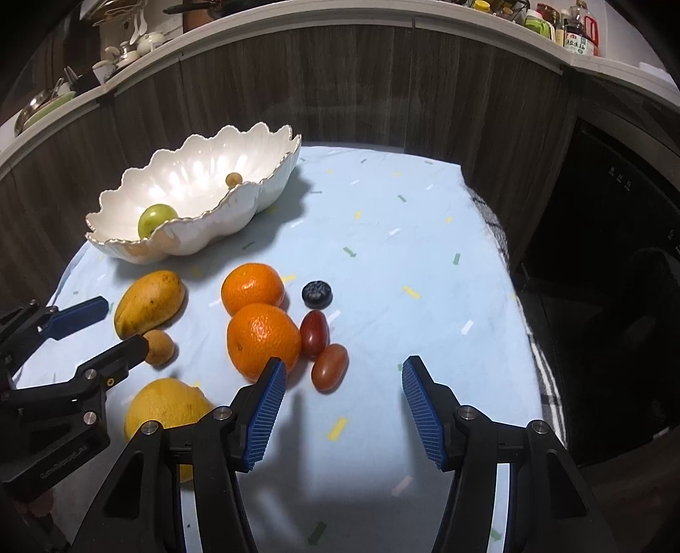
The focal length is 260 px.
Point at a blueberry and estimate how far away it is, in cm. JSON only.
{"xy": [317, 294], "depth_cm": 18.5}
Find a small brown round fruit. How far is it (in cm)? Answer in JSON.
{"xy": [161, 346], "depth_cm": 15.0}
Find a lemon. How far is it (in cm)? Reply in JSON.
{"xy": [171, 402], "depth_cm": 9.6}
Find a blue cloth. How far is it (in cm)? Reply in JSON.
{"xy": [393, 229], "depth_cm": 24.7}
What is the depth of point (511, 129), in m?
0.426
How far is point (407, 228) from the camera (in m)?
0.246
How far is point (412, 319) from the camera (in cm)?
17.9
